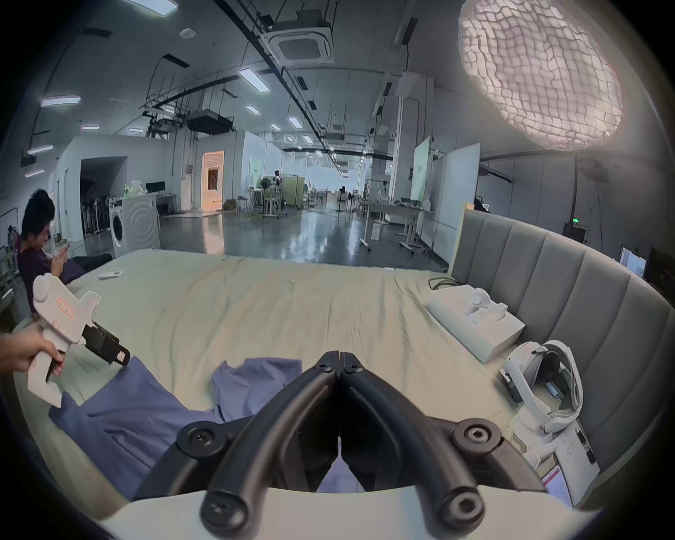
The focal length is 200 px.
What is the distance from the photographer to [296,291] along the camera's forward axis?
2.173 feet

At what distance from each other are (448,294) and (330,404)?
0.635m

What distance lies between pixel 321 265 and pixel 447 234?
263.2 cm

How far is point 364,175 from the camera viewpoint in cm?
652.7

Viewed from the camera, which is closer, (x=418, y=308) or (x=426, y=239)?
(x=418, y=308)

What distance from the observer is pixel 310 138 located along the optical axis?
251.71 inches

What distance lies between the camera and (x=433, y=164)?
3381 millimetres

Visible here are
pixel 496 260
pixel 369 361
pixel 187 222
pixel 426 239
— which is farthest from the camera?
pixel 187 222

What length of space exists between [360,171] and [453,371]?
7.188 m

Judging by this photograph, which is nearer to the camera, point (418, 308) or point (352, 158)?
point (418, 308)

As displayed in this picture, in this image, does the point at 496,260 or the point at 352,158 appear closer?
the point at 496,260

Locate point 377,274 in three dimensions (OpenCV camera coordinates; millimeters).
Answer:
(181, 18, 882)

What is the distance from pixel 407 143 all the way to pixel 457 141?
6.217ft

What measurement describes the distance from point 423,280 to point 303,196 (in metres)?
6.334

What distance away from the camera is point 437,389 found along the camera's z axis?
0.325 m

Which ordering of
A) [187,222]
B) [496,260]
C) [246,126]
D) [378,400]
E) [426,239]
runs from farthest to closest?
[246,126] → [187,222] → [426,239] → [496,260] → [378,400]

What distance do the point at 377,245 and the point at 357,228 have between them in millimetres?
1400

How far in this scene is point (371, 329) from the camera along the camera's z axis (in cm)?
50.7

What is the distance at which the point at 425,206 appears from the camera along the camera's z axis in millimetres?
3291

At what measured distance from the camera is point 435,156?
3.419 metres

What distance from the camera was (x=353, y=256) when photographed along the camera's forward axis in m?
2.755

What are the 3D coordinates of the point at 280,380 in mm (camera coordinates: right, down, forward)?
(-107, 208, 330)

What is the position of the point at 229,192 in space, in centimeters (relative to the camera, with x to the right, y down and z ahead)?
(-378.1, -272.8, 604.5)
